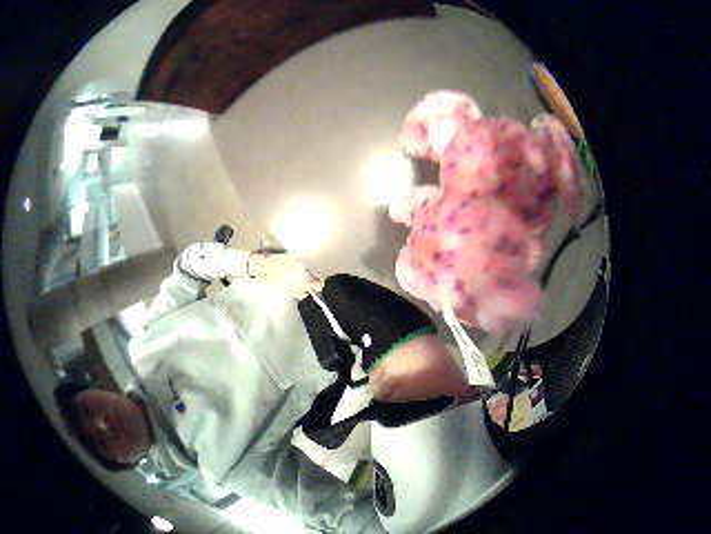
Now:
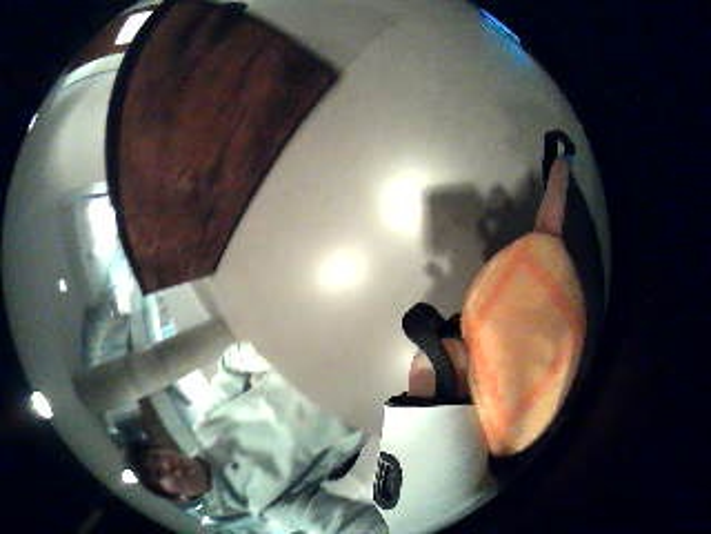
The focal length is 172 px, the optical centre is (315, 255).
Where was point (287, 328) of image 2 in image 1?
[334, 148]
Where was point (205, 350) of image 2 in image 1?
[151, 279]
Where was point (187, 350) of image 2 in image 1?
[133, 279]
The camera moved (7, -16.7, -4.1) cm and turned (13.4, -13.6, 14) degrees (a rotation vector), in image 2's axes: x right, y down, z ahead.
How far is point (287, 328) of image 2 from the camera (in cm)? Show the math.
Match in image 1: (334, 148)
Lens distortion: too large to triangulate
Depth ~ 20.8 cm
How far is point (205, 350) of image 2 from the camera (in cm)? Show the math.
Match in image 1: (151, 279)
Lens distortion: too large to triangulate
Depth ~ 205.4 cm
